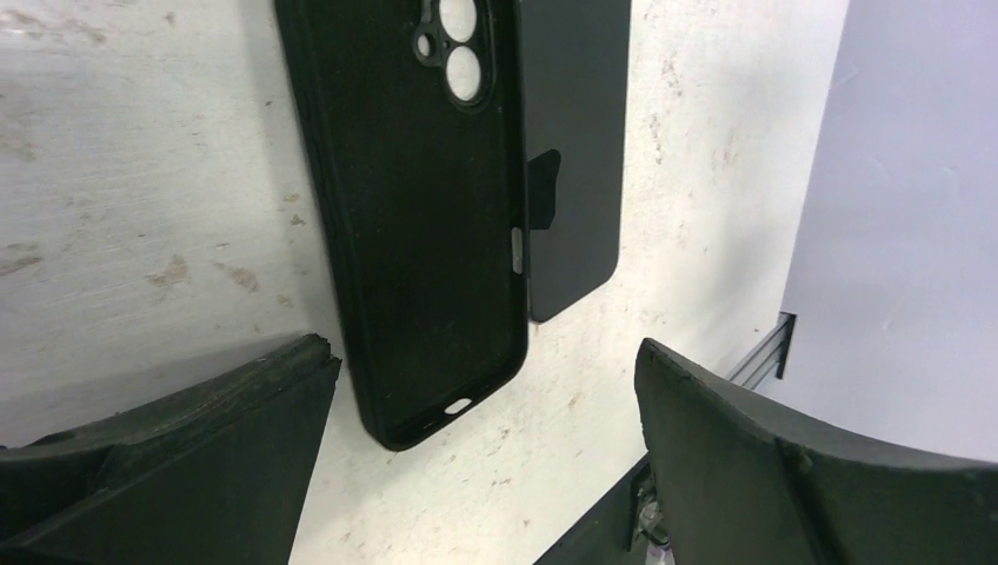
Measured only along the gripper's pointing direction, how far away from the fingertips is the black case at 424,212? Answer in a sentence.

To be level with the black case at 424,212, the gripper must still advance 1.6 inches.

Fingertips: closer than 2 inches to the phone at 577,153? Answer yes or no.

no

So is the black case at 424,212 left of the fingers, or right of them? Answer in a sentence.

In the photo, the black case at 424,212 is found to the left of the gripper.

